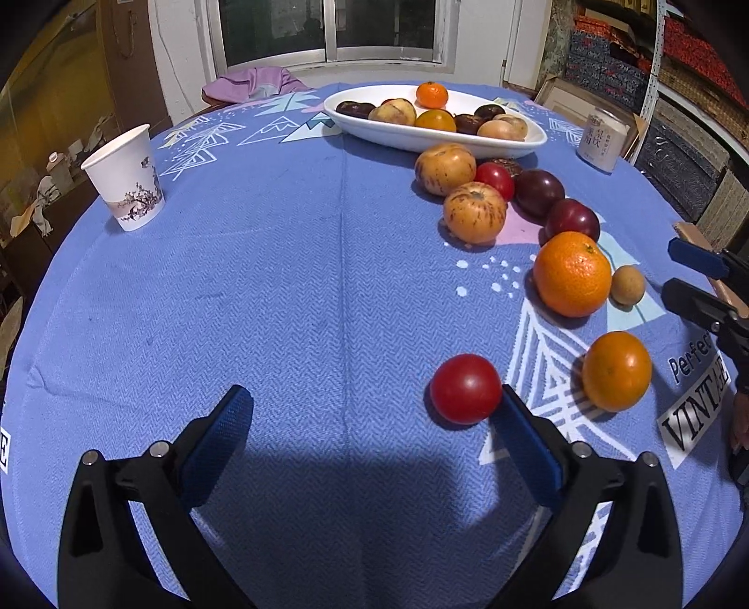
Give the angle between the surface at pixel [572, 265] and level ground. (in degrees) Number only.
40
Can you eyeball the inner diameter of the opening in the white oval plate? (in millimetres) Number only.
244
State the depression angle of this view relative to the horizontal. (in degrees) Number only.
53
